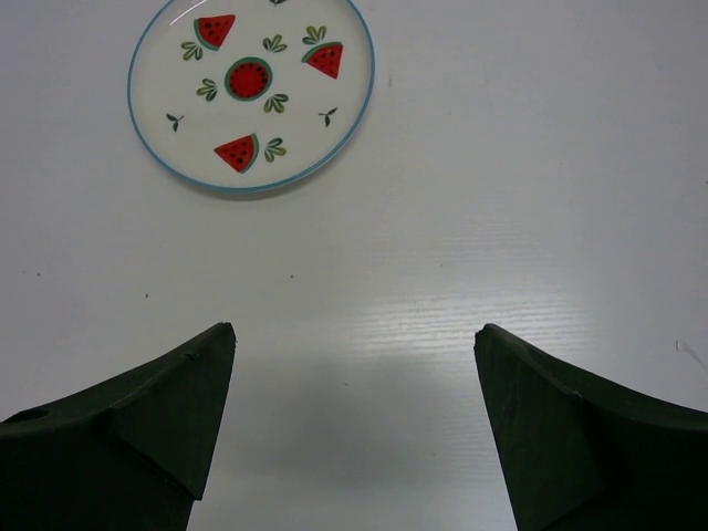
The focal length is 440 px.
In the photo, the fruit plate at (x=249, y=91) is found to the left of the gripper.
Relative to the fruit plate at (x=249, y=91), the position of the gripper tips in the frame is lower.
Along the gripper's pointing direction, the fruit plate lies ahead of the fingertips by 282 mm.
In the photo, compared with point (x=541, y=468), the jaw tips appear higher.
